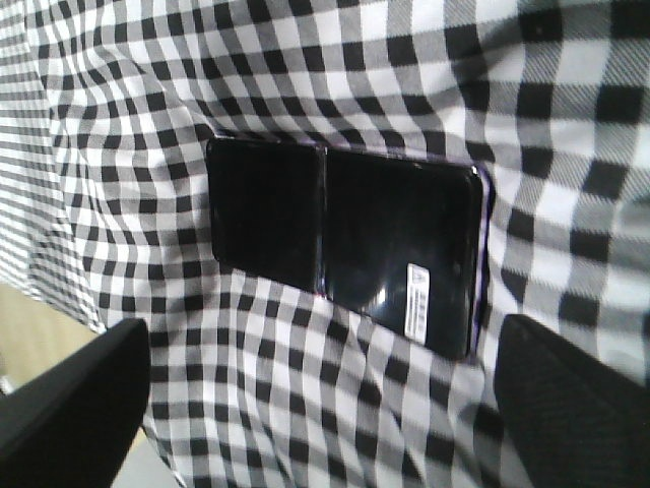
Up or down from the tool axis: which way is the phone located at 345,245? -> Down.
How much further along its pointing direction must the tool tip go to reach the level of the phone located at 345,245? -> 11.3 centimeters.
